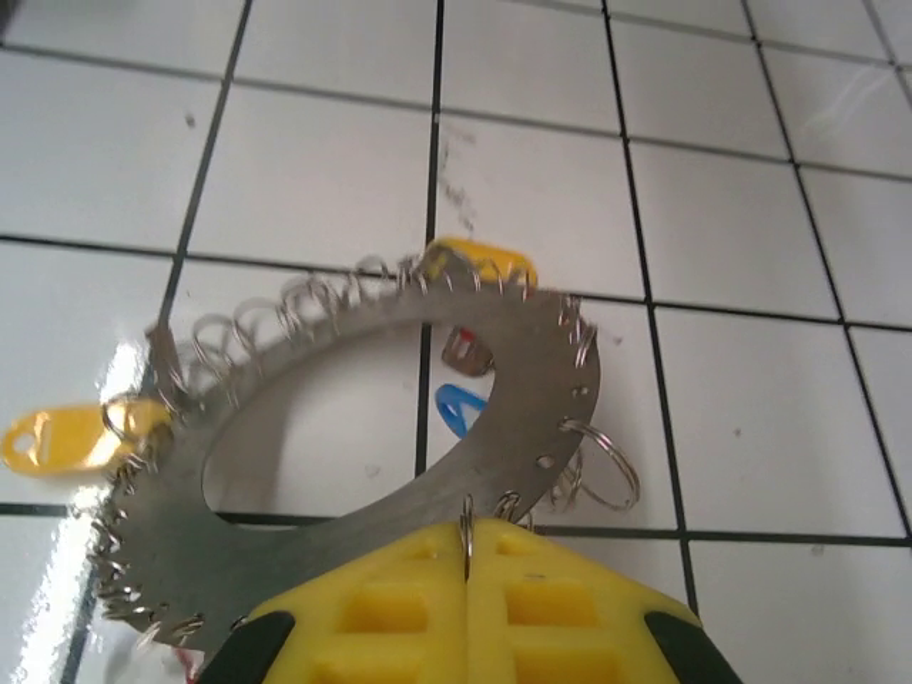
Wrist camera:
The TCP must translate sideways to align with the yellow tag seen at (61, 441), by 13 centimetres left.
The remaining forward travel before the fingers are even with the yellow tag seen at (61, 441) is 8 centimetres.
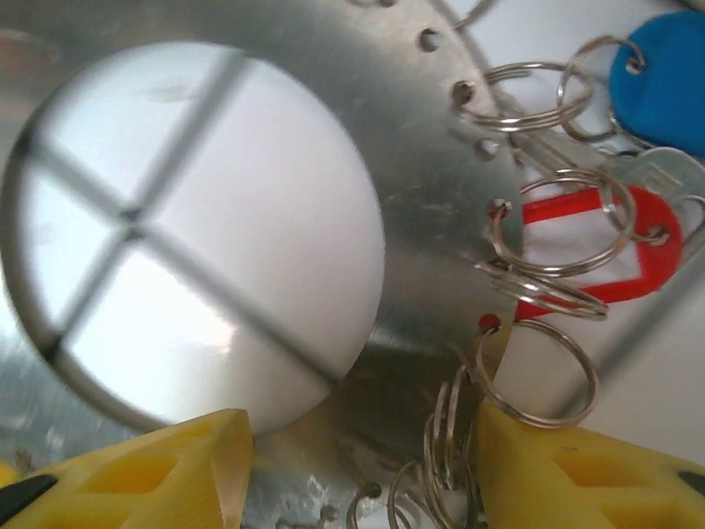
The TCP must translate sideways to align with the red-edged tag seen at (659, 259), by 5 centimetres right.
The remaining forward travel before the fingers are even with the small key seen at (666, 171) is 1 centimetre.
